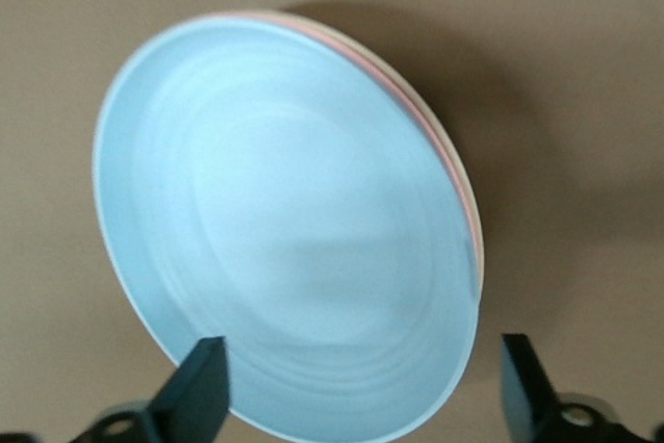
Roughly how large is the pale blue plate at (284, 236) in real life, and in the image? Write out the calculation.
Real span ≈ 19.3 cm
Edges: (190, 22), (398, 437)
Span in the image = √((398 - 190)² + (437 - 22)²) = 464 px
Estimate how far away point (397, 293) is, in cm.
24.3
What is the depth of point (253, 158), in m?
0.26
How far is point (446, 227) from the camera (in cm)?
22.2
